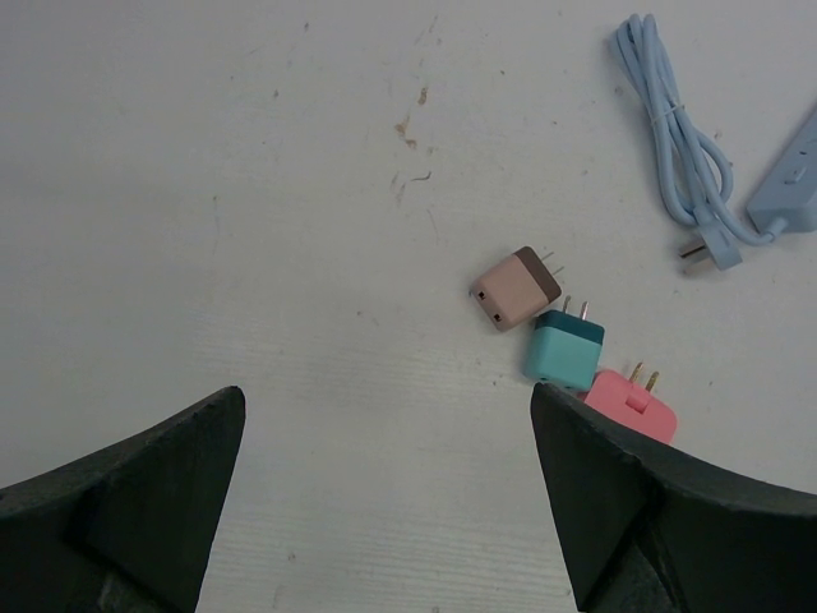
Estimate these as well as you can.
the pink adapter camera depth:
13 inches
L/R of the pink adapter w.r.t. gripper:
right
